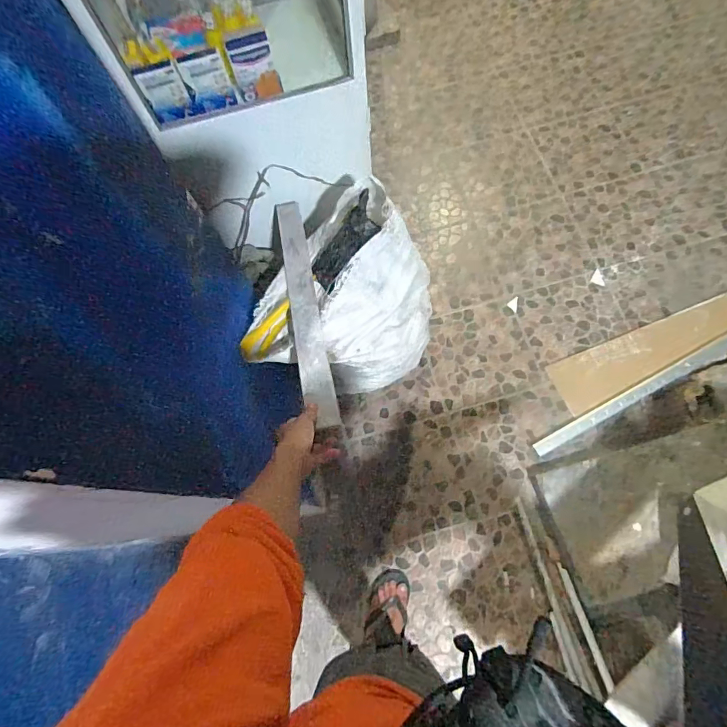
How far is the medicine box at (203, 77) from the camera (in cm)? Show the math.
Edge pixels: (195, 53), (219, 110)
Real size: about 11.8 cm
Size in pixels = sqrt((219 - 195)^2 + (110 - 53)^2) = 62 px
Focal length: about 440 px
Distance from the camera = focal length * real size / size in pixels = 440 * 11.8 / 62 = 83.7 cm
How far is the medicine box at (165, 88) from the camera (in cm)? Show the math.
Edge pixels: (146, 66), (175, 120)
Real size: about 11.6 cm
Size in pixels = sqrt((175 - 146)^2 + (120 - 66)^2) = 61 px
Distance from the camera = focal length * real size / size in pixels = 440 * 11.6 / 61 = 83.7 cm
